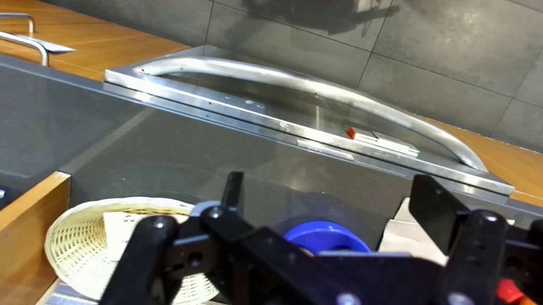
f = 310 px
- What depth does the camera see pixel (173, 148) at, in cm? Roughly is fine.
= 38
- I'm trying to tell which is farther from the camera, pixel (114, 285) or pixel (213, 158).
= pixel (213, 158)
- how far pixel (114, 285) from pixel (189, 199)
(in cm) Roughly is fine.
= 34
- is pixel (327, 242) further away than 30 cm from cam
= yes
